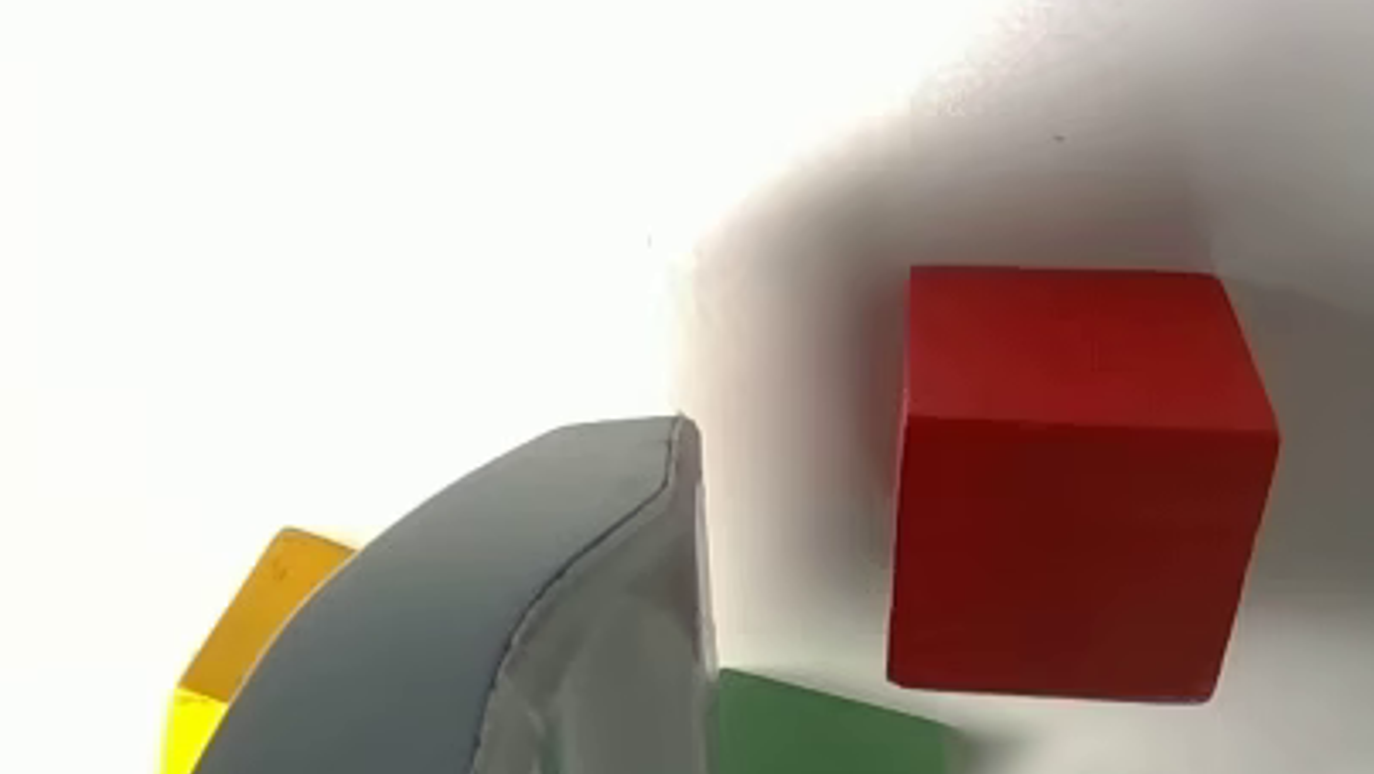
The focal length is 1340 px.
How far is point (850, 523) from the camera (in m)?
0.20
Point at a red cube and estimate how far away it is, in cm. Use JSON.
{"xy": [1089, 424], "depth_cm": 14.5}
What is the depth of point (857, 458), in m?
0.20
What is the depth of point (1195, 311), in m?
0.17
